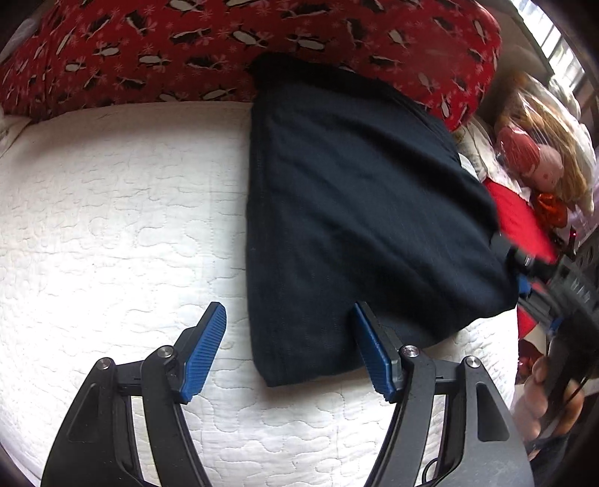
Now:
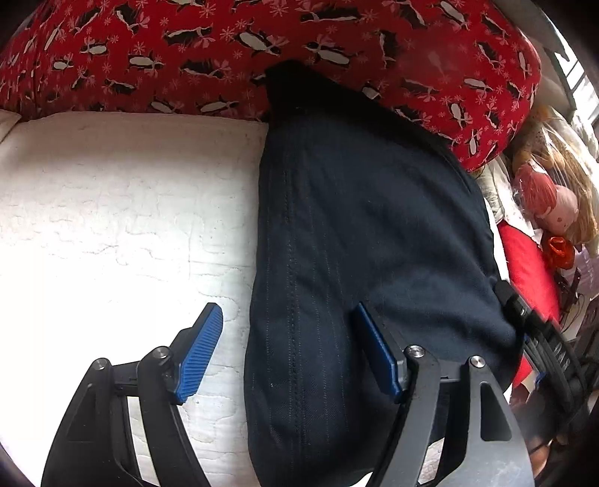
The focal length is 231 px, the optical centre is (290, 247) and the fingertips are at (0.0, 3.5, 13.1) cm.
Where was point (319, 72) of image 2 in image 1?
[299, 58]
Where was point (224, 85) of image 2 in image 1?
[223, 75]
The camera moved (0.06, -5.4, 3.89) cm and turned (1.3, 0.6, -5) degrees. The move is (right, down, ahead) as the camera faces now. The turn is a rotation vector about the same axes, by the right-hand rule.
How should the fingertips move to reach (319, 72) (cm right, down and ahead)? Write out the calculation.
Match in image 1: (299, 58)
Lens distortion: too large to triangulate
Depth by eye: about 20.1 cm
Right of the camera: about 3.1 cm
Down from the camera: about -19.4 cm
Offset = (right, down, depth) - fingertips = (3.1, -19.4, 20.1) - (0.0, 3.5, 13.1) = (3.1, -22.9, 7.0) cm
Between the fingers? no
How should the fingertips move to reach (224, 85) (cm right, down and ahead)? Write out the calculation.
Match in image 1: (223, 75)
Lens distortion: too large to triangulate
Depth by eye: about 21.3 cm
Right of the camera: about -7.7 cm
Down from the camera: about -18.9 cm
Offset = (right, down, depth) - fingertips = (-7.7, -18.9, 21.3) - (0.0, 3.5, 13.1) = (-7.7, -22.4, 8.2) cm
Between the fingers? no
